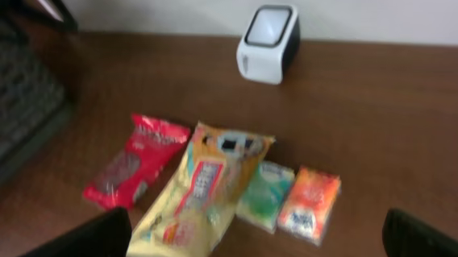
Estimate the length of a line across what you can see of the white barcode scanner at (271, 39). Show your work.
Actual size ≈ 14.8 cm
Opposite edges: (251, 80), (289, 5)
Size in pixels = √((289 - 251)² + (80 - 5)²) = 84 px
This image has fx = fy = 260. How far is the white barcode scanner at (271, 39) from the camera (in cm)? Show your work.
Distance = focal length · actual size / size in pixels = 260 · 14.8 / 84 = 45.8 cm
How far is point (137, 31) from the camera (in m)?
0.748
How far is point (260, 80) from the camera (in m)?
0.491
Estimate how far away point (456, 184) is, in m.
0.299
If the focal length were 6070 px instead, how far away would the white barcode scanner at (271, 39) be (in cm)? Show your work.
Distance = focal length · actual size / size in pixels = 6070 · 14.8 / 84 = 1069.5 cm
